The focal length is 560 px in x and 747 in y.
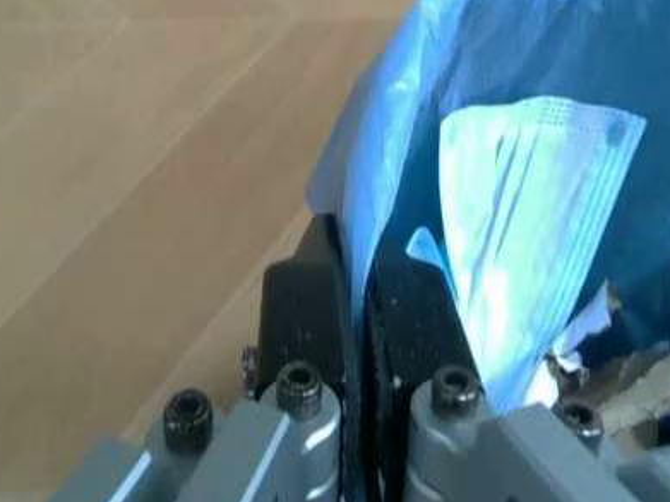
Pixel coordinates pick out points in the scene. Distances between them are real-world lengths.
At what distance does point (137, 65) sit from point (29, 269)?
0.21m

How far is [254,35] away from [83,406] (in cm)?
36.6

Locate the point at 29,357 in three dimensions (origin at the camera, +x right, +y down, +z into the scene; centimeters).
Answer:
(-27.1, 7.1, 47.4)

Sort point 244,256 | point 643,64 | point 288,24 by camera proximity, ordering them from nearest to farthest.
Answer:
point 643,64
point 244,256
point 288,24

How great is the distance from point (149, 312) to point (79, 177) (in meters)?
0.14

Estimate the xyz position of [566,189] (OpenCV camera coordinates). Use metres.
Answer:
(0.086, -0.017, 0.213)

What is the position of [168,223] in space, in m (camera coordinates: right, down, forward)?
(-0.165, -0.020, 0.540)

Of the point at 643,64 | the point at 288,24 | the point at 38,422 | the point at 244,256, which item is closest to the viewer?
the point at 643,64

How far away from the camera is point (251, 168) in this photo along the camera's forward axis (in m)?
0.57

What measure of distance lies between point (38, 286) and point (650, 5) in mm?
499

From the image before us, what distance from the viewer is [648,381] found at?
21.4cm

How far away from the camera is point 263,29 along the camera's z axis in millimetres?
653

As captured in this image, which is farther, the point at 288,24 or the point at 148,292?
the point at 288,24

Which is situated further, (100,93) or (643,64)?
(100,93)

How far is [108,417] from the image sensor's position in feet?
1.52

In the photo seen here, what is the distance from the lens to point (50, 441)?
1.474ft

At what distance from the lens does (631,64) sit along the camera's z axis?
206 millimetres

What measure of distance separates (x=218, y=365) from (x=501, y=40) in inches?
14.20

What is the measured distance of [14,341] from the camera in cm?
47.8

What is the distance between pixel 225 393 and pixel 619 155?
0.35 metres

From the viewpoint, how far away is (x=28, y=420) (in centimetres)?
45.3

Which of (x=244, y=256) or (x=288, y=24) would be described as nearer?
(x=244, y=256)

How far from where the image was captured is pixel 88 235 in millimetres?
525
